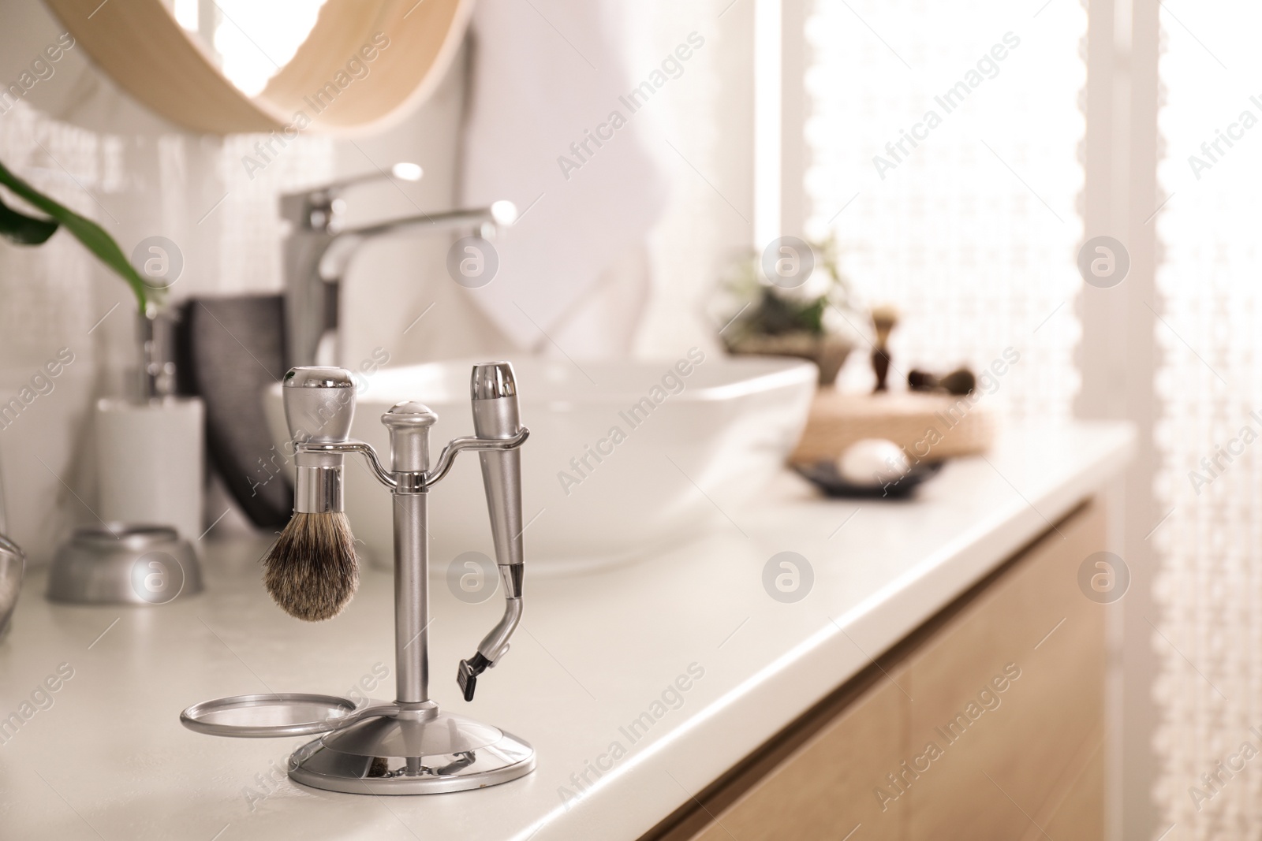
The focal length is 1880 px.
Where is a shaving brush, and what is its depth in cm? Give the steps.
Position in the image: (319, 500)
Opposite edges: (311, 619), (321, 367)
Size in pixels = √((321 − 311)² + (619 − 367)²) = 252 px
True size ≈ 10.3 cm
Depth = focal length × true size ÷ size in pixels = 1880 × 10.3 ÷ 252 = 76.8 cm
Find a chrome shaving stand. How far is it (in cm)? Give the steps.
Position in the image: (412, 718)
Opposite edges: (378, 794), (476, 366)
Size in pixels = √((476 − 378)² + (794 − 366)²) = 439 px
True size ≈ 18.6 cm
Depth = focal length × true size ÷ size in pixels = 1880 × 18.6 ÷ 439 = 79.7 cm
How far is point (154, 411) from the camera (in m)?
1.189
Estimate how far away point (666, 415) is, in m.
1.134
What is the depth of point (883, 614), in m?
1.093
